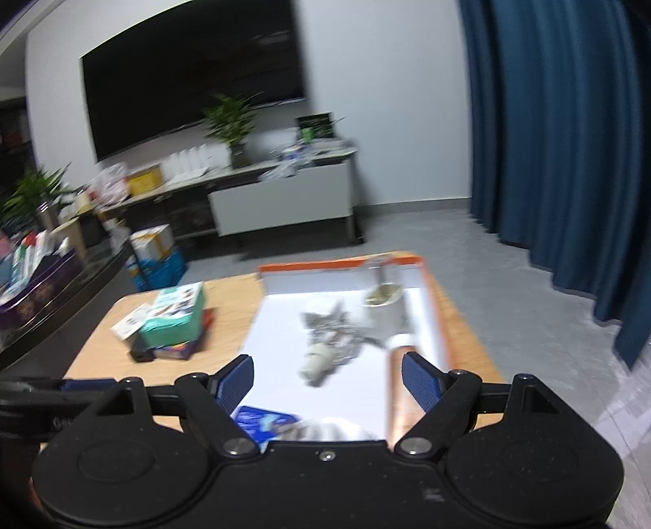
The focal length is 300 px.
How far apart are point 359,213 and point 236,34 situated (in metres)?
1.320

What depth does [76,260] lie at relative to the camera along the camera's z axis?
1.657 feet

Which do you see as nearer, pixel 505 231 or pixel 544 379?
pixel 544 379

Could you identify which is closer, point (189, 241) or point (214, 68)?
point (214, 68)

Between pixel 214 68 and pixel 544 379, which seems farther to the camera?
pixel 214 68

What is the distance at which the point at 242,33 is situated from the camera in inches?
45.13

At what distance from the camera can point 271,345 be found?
35.5 cm

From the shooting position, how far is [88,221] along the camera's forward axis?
0.672m

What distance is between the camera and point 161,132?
1.411 meters

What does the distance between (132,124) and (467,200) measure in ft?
7.069

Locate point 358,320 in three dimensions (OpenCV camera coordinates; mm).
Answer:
(32, 36, 321)

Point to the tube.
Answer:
(397, 383)

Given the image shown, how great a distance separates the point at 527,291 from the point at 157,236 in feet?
5.360

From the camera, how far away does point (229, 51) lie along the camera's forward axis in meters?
1.200

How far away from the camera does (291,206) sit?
1.288m

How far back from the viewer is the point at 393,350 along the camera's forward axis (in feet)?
0.933

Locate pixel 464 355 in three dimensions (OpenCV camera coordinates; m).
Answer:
(0.146, 0.073, 0.298)

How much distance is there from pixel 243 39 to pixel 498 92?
1327mm
